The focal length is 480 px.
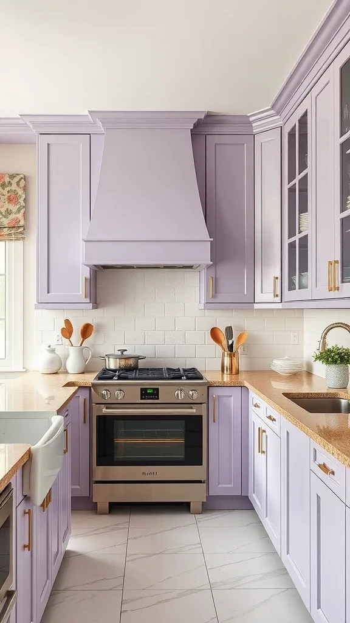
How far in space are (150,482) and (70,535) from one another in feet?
2.16

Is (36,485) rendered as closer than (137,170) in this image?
Yes

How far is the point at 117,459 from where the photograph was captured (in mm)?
3256

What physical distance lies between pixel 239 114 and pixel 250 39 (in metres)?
0.99

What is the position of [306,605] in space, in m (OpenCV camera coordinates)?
(0.54, 1.22, 2.00)

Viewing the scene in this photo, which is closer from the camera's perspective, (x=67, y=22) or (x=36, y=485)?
(x=36, y=485)

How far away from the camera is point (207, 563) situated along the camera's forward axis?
103 inches

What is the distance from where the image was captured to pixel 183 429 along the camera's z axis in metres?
3.29

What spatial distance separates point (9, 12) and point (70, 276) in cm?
173

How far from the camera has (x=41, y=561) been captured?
6.42ft

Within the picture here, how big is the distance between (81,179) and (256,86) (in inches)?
53.6

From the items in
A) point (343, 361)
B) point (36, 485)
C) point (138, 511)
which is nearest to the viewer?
point (36, 485)

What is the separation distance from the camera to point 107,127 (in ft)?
11.2

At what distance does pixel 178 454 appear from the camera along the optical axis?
3.28m

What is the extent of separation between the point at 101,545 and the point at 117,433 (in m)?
0.70

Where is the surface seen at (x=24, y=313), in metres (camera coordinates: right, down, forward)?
(-1.20, 0.01, 3.86)

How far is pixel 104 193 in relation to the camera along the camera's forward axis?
3.37m

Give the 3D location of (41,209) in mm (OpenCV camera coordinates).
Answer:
(-966, -737, 3502)

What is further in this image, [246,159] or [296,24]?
[246,159]

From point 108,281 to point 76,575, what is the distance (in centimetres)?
210

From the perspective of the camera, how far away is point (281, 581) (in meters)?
2.45

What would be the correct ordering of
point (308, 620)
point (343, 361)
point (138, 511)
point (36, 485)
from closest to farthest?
point (36, 485) < point (308, 620) < point (343, 361) < point (138, 511)

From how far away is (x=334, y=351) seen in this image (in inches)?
111
